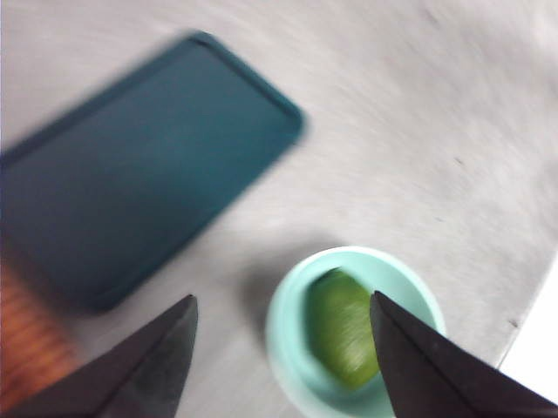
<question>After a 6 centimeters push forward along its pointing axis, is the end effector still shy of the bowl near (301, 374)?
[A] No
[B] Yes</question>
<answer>B</answer>
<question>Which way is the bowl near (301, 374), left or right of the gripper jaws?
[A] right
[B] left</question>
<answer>A</answer>
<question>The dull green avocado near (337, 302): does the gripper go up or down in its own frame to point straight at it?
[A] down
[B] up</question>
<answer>A</answer>
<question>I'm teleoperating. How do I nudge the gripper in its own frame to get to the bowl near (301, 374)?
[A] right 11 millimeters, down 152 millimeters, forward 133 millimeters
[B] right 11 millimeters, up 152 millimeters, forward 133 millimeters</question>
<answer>A</answer>
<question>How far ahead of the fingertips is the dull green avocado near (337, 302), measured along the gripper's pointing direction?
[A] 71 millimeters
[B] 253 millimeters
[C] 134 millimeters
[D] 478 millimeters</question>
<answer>C</answer>
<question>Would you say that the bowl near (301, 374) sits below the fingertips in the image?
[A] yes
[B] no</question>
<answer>A</answer>
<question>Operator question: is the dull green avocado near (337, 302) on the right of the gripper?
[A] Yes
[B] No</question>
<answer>A</answer>
